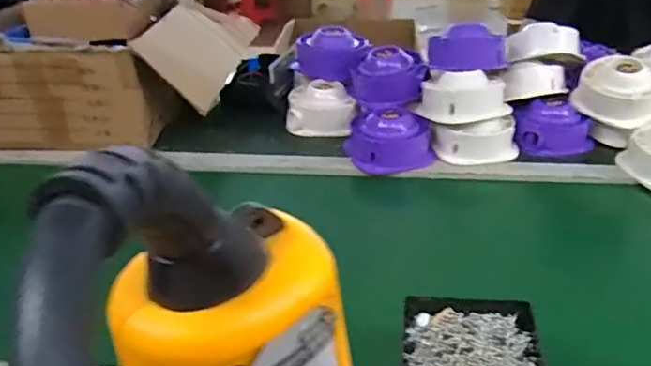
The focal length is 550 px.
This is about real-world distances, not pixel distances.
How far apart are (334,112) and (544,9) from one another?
0.669 metres

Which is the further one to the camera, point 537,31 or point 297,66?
point 297,66

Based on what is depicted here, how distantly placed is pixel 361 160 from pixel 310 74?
0.887 ft

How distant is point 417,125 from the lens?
34.69 inches

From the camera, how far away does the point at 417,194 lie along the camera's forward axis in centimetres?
102.6

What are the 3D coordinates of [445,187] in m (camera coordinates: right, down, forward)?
(0.228, 0.008, 1.026)

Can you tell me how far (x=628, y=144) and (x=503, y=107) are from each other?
0.679 feet

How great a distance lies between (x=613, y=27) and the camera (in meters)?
1.263

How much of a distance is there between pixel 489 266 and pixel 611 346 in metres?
0.270

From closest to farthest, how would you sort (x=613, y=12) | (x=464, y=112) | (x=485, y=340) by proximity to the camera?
1. (x=485, y=340)
2. (x=464, y=112)
3. (x=613, y=12)

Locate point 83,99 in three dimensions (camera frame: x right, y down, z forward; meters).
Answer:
(-0.361, -0.126, 0.883)

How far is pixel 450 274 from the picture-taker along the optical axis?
107.5 centimetres

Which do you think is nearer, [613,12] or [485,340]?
[485,340]

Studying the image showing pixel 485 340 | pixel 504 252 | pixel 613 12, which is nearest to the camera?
pixel 485 340

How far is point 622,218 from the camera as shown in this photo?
0.984 m

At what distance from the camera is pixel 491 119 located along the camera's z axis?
881 millimetres

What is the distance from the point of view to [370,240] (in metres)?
1.033

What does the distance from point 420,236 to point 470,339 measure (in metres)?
0.608

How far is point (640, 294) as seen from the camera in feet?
3.181

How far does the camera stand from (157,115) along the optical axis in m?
0.949

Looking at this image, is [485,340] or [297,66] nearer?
[485,340]

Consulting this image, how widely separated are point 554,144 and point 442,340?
549 mm

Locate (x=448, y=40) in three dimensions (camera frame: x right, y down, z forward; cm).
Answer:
(19.9, -22.7, 88.0)
